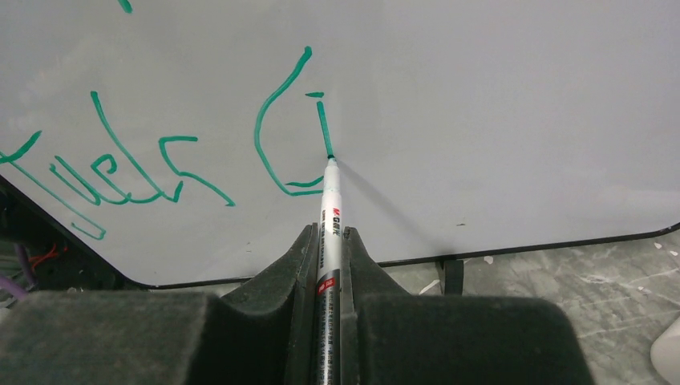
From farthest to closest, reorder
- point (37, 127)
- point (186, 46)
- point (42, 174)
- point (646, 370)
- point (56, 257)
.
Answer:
point (56, 257)
point (646, 370)
point (42, 174)
point (37, 127)
point (186, 46)

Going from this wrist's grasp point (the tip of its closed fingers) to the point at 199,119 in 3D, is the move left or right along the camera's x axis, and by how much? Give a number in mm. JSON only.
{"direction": "left", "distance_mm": 68}

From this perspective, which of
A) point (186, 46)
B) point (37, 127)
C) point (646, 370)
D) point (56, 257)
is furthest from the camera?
point (56, 257)

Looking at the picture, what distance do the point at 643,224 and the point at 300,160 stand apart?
0.239 metres

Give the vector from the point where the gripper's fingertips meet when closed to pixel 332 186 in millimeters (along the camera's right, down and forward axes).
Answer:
(-1, -21, 18)

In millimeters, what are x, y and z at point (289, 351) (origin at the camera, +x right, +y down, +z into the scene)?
(-11, 32, 70)

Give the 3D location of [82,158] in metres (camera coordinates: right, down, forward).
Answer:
(-0.146, -0.018, 0.191)

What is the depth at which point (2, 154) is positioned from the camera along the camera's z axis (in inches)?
7.44

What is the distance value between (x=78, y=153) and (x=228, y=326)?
200mm

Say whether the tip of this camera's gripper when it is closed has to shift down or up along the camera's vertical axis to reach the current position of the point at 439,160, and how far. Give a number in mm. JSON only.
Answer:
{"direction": "up", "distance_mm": 36}

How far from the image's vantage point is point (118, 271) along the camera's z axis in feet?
0.898

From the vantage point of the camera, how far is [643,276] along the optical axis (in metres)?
0.253

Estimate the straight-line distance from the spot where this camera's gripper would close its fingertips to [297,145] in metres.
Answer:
0.060

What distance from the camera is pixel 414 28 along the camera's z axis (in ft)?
0.468

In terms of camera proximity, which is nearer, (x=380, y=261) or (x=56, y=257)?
(x=380, y=261)

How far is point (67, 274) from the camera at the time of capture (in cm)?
31.8

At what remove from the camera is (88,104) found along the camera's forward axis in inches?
6.60

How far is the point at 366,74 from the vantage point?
0.515 ft

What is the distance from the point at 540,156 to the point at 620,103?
1.67 inches

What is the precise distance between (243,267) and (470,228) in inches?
6.74

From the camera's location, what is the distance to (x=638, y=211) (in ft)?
0.743

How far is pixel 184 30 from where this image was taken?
0.143 meters

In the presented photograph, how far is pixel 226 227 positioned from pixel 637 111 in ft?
0.799

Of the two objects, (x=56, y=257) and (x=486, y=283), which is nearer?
(x=486, y=283)

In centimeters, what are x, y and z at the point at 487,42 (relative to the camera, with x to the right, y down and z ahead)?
(6.0, -6.3, 14.7)

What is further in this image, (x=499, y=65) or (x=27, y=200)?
(x=27, y=200)

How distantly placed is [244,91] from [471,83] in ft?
0.346
